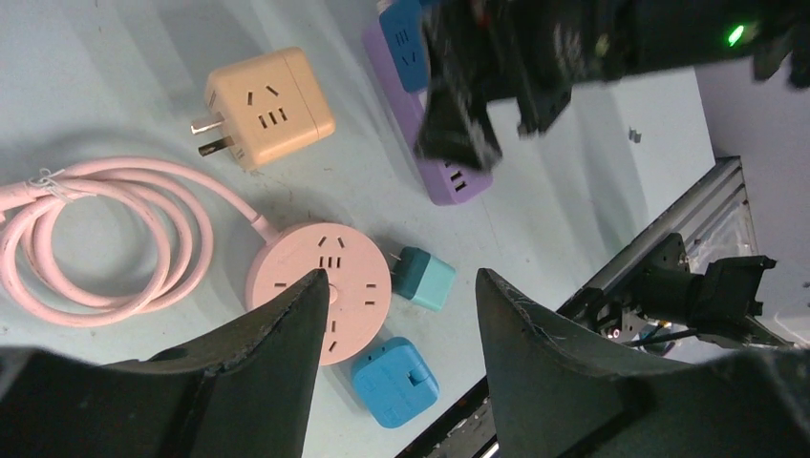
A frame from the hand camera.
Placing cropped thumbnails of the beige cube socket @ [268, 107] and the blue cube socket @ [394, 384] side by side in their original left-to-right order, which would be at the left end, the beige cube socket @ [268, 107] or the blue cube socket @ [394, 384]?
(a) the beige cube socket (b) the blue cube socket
a
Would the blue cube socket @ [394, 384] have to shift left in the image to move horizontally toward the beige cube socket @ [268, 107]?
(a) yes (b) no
a
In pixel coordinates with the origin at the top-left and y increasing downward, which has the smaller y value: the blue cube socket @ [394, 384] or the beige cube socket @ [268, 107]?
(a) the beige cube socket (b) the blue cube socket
a
